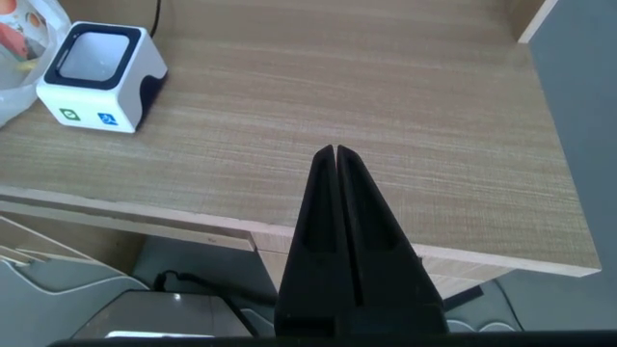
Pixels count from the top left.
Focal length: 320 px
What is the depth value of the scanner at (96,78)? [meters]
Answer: 0.346 meters
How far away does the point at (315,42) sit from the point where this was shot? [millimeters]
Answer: 470 millimeters
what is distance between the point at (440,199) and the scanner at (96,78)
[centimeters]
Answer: 40.3 centimeters
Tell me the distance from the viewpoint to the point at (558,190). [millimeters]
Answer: 348 millimeters
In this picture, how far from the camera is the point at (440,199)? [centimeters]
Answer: 34.4 centimeters
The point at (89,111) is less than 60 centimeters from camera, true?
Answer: yep
